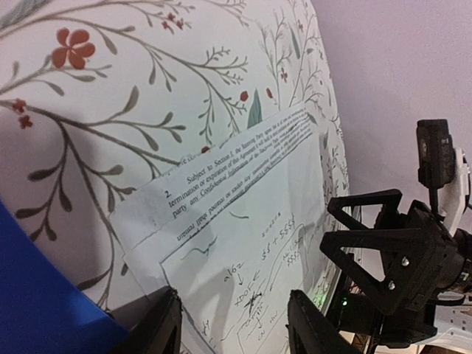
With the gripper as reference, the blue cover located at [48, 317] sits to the left.
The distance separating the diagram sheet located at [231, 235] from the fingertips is 4.0 centimetres.
